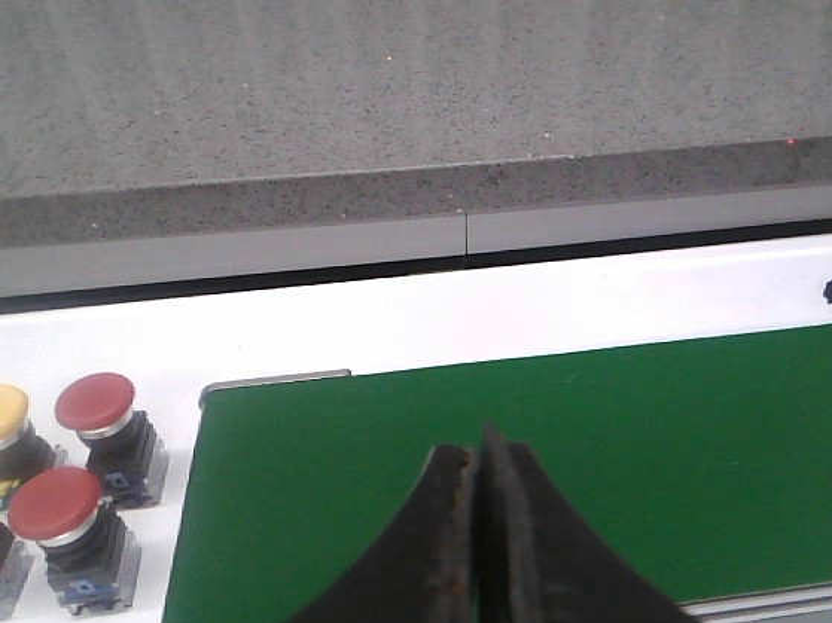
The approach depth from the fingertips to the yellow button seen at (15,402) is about 10 in.
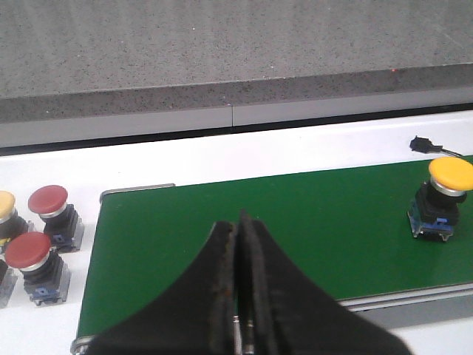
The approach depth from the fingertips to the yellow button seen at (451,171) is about 8 in.
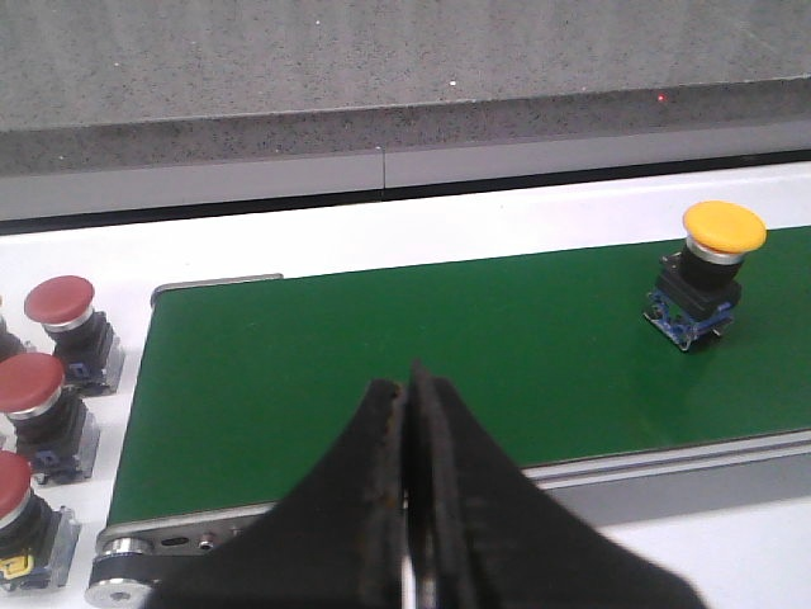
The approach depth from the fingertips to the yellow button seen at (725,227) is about 8 in.
